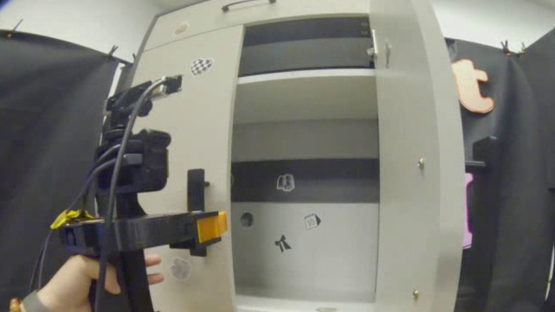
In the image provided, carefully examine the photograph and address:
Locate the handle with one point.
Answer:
[249, 4]

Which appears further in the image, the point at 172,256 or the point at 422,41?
the point at 172,256

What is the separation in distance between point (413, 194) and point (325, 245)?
484 millimetres

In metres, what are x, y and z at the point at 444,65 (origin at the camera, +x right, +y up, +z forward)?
(0.094, 0.069, 0.137)

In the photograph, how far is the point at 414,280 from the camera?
154 millimetres

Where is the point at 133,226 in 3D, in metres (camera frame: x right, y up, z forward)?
(-0.107, -0.051, 0.177)

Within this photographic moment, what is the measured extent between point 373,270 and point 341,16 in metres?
0.636

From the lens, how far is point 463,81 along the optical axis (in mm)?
818

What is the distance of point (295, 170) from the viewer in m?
0.677

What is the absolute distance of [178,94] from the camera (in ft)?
1.556

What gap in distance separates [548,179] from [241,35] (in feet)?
3.465

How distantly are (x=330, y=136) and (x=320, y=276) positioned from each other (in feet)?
1.284

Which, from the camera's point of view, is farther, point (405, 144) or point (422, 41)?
point (405, 144)

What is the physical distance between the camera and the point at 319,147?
673 mm

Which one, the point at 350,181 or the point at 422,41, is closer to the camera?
the point at 422,41

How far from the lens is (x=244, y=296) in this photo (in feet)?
1.621

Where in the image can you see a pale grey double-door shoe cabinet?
(298, 1)

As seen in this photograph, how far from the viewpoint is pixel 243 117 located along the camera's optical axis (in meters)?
0.680

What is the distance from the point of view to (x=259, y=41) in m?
0.573
